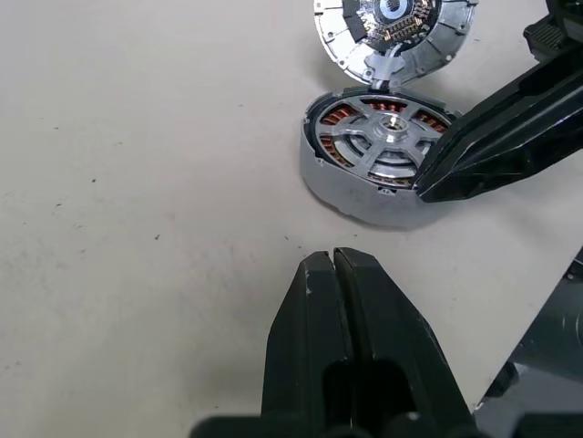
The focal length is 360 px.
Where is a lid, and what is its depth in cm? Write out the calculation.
Position in the image: (387, 43)
Edge pixels: (322, 44), (461, 44)
Span in pixels = 461 - 322 = 139 px
Real span: about 7.1 cm
Depth = focal length * real span / span in pixels = 360 * 7.1 / 139 = 18.4 cm
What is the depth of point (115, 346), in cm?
13.4
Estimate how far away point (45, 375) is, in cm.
12.7
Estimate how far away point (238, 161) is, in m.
0.190
